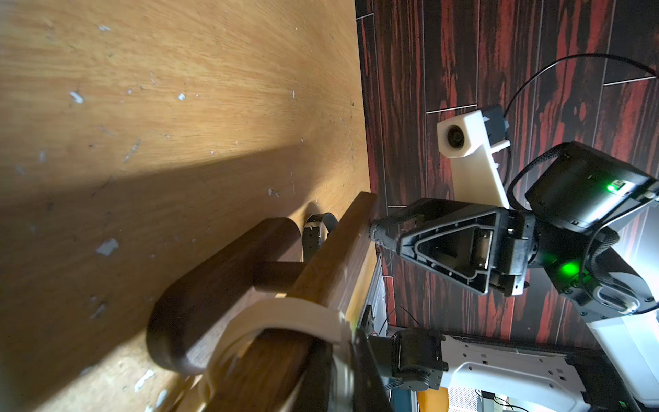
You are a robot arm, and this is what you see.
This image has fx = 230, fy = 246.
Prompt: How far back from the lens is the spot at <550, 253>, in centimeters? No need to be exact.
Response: 22 cm

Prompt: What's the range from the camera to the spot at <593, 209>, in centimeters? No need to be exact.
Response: 19 cm

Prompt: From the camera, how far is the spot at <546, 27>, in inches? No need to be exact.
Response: 18 in

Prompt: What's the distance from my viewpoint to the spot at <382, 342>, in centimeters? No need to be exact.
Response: 43 cm

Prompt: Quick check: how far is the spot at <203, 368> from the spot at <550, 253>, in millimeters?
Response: 289 mm

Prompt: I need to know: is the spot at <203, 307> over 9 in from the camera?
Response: No

